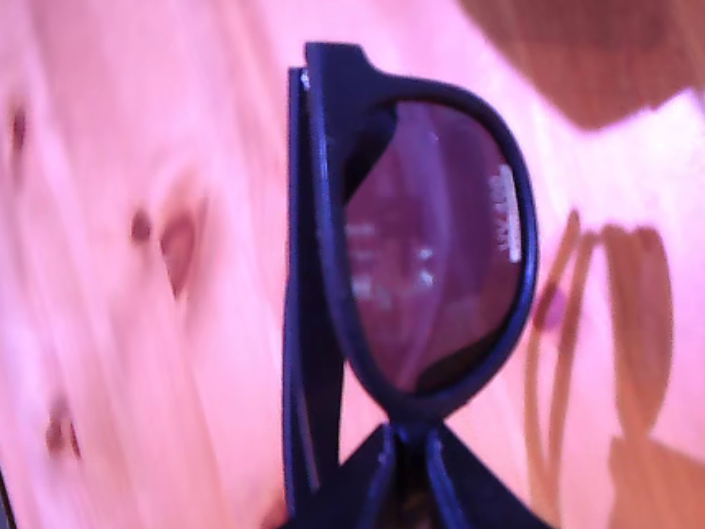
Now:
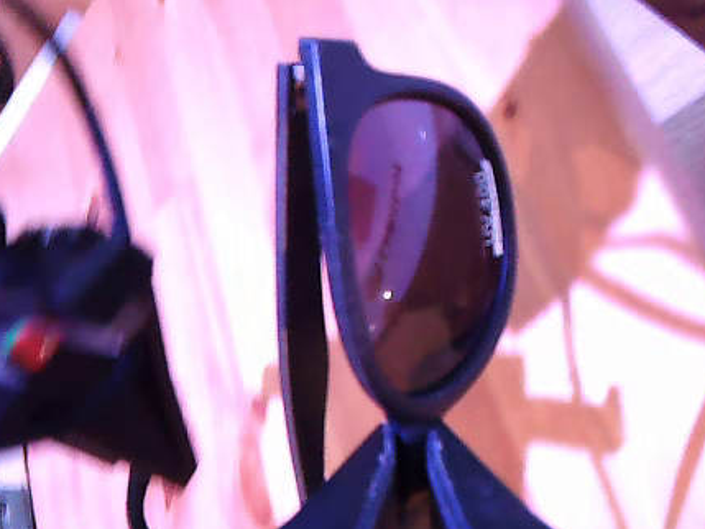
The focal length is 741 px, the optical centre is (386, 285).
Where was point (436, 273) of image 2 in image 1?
moved
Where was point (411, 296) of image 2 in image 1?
moved
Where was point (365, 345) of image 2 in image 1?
moved
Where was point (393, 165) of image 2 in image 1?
moved
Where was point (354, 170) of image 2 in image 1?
moved
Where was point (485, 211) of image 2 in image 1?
moved
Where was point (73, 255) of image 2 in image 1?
moved
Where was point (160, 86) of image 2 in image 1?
out of view
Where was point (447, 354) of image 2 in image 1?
moved
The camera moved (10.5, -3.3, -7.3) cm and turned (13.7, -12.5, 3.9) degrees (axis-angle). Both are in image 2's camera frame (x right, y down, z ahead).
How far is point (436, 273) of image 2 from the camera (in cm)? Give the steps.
Same point in image 1: it moved, so can't triangulate
Estimated depth ≈ 12.1 cm
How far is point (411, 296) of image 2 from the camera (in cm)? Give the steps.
Same point in image 1: it moved, so can't triangulate
Estimated depth ≈ 11.8 cm
